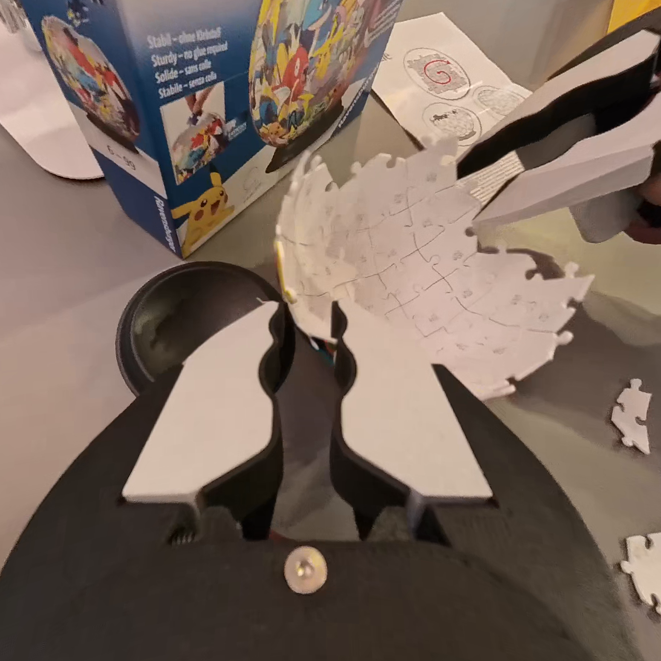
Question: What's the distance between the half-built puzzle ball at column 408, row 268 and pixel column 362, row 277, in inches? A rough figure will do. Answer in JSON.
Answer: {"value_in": 1}

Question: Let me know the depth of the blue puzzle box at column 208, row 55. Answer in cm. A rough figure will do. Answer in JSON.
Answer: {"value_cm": 12}

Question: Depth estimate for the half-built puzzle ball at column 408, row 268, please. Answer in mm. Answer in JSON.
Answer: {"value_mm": 185}

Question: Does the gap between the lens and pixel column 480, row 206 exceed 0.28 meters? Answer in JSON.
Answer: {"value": false}

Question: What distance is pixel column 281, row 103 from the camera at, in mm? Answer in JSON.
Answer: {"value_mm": 174}

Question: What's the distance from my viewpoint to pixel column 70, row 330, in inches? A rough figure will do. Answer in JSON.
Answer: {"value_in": 6}

